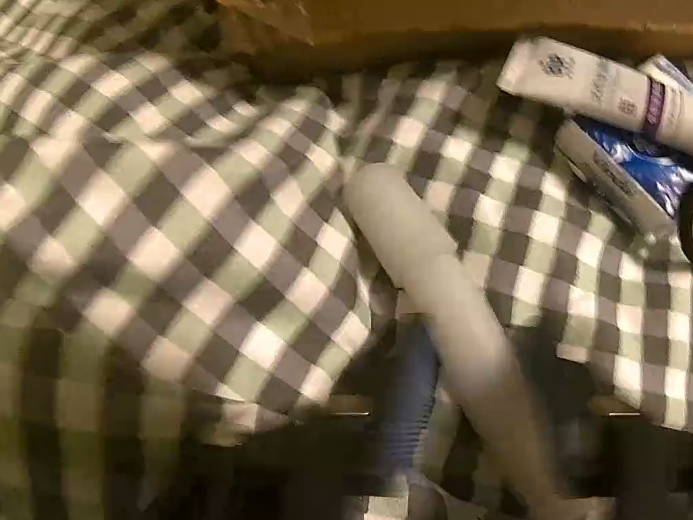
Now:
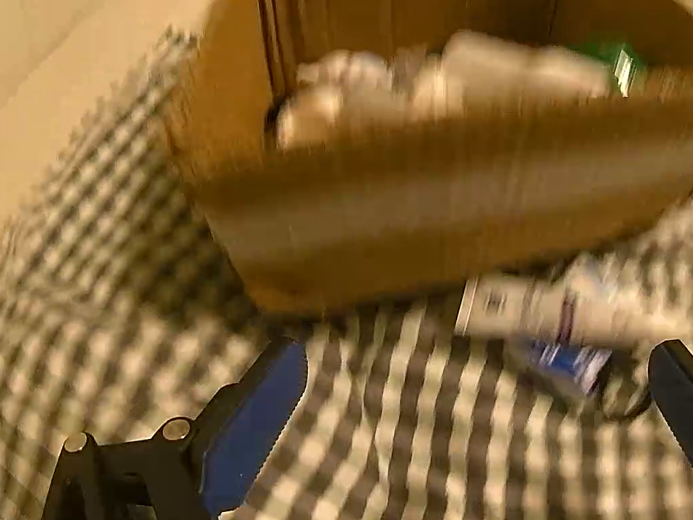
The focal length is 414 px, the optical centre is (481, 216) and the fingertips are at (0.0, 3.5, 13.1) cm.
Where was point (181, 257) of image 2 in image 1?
out of view
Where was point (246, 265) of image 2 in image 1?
out of view
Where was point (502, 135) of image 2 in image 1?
out of view
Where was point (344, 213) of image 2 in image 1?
out of view
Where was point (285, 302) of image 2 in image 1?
[258, 26]
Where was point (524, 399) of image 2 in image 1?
[579, 211]
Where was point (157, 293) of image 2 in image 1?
[104, 35]
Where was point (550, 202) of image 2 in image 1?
out of view
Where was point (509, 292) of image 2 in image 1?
[577, 55]
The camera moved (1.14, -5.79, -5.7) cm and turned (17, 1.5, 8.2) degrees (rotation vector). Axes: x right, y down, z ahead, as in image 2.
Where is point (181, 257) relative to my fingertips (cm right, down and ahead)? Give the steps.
Same point in image 1: out of view, so can't triangulate
Depth ≈ 18.7 cm
Right of the camera ≈ -16.9 cm
Down from the camera ≈ 2.3 cm
From the fingertips = (right, down, depth) - fingertips = (-16.9, 2.3, 18.7) - (0.0, 3.5, 13.1) = (-16.9, -1.2, 5.6) cm
Between the fingers? no
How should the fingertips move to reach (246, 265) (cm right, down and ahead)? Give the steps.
Same point in image 1: out of view, so can't triangulate
Depth ≈ 14.1 cm
Right of the camera ≈ -9.1 cm
Down from the camera ≈ 1.9 cm
From the fingertips = (right, down, depth) - fingertips = (-9.1, 1.9, 14.1) - (0.0, 3.5, 13.1) = (-9.1, -1.6, 1.0) cm
Between the fingers? no
